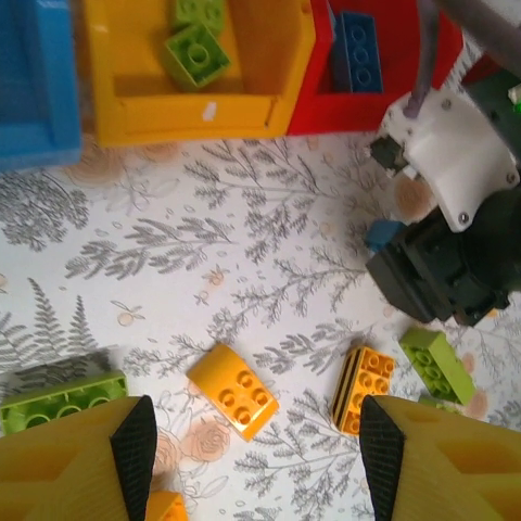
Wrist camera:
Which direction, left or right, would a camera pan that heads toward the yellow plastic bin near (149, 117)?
left
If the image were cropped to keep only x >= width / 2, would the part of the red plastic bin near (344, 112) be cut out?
no
